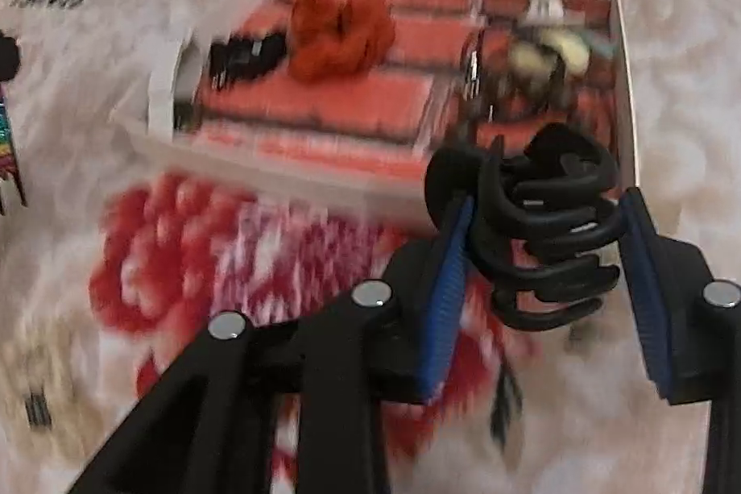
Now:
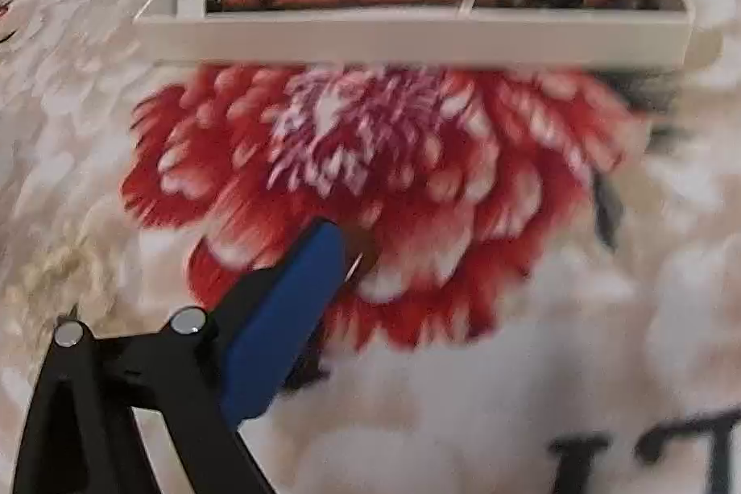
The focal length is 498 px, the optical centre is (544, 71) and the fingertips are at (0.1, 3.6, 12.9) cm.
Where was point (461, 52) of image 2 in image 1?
[401, 207]
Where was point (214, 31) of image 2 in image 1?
[174, 153]
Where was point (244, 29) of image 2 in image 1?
[200, 157]
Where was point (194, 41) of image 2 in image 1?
[160, 151]
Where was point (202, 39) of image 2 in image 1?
[166, 153]
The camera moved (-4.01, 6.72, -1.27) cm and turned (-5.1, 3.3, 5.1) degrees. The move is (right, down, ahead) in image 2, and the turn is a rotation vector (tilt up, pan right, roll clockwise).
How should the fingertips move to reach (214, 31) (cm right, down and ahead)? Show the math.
Same point in image 1: (174, 153)
Lens distortion: too large to triangulate
Depth by eye ≈ 23.3 cm
Right of the camera ≈ -18.4 cm
Down from the camera ≈ -2.2 cm
From the fingertips = (right, down, depth) - fingertips = (-18.4, -2.2, 23.3) - (0.1, 3.6, 12.9) = (-18.5, -5.8, 10.4) cm
Is that point where the fingertips would close? no
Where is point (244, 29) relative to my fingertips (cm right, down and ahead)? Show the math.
Same point in image 1: (200, 157)
Lens distortion: too large to triangulate
Depth by eye ≈ 23.4 cm
Right of the camera ≈ -16.3 cm
Down from the camera ≈ -2.3 cm
From the fingertips = (right, down, depth) - fingertips = (-16.3, -2.3, 23.4) - (0.1, 3.6, 12.9) = (-16.4, -5.9, 10.5) cm
Is that point where the fingertips would close? no
